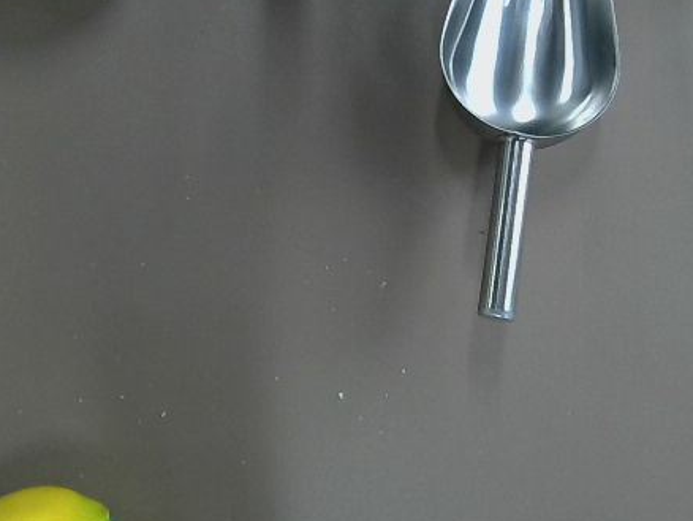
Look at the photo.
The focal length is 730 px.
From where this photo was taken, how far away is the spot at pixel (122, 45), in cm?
~42.2 cm
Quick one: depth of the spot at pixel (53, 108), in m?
~0.420 m
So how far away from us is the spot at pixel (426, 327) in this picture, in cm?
~41.5 cm
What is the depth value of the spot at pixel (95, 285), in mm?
~416 mm
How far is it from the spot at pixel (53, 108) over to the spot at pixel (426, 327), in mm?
~246 mm
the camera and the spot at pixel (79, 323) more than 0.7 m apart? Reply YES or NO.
NO
